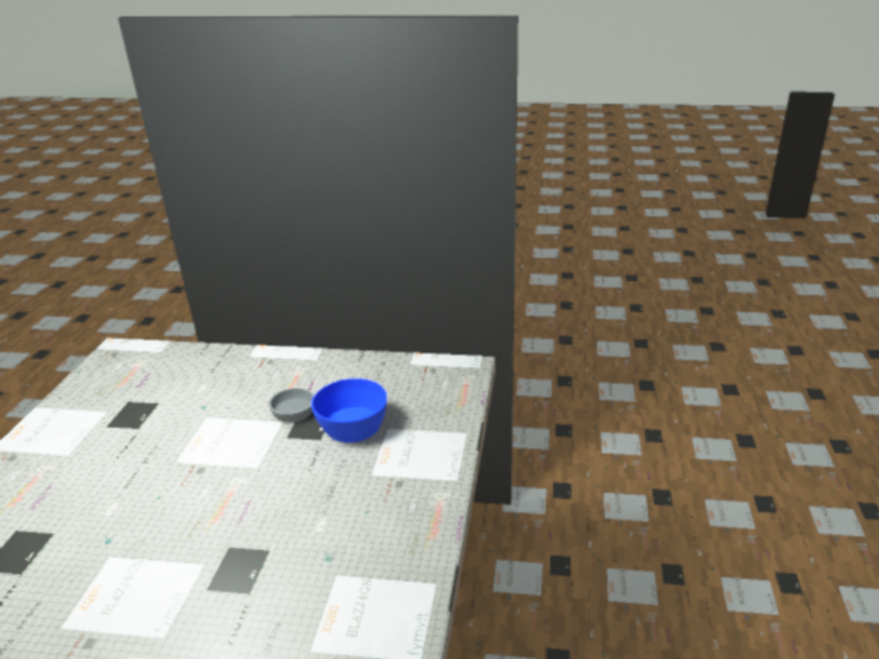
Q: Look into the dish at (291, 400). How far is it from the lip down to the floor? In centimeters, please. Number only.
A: 1.6
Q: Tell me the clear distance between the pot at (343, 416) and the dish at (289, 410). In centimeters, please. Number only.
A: 1.8
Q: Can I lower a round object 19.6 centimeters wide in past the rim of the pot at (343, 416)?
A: no
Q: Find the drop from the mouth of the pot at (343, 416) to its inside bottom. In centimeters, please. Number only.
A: 4.3
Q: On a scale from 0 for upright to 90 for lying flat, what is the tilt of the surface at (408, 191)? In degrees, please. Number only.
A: 0
